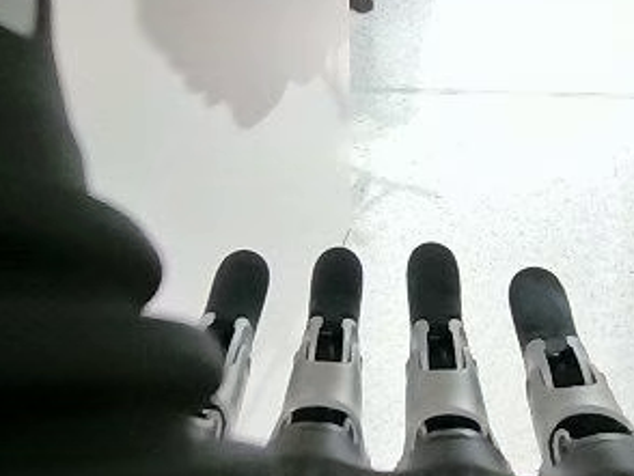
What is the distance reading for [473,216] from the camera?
0.611 m

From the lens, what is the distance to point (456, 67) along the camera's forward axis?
1.850ft

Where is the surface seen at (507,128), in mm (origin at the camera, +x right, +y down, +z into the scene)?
(168, -96, 578)

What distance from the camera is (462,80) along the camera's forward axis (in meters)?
0.568

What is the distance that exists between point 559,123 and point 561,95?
2.5cm

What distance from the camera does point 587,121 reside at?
22.35 inches

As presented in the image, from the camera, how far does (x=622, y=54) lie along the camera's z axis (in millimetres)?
543

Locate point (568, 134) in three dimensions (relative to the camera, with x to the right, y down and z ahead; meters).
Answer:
(0.220, -0.090, 0.574)

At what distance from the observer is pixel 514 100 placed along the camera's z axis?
0.568 metres

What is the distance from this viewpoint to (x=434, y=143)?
1.935 ft

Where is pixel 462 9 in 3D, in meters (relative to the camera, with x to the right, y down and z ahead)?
(0.124, -0.193, 0.546)

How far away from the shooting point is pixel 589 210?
0.597 metres

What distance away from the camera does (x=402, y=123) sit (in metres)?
0.587
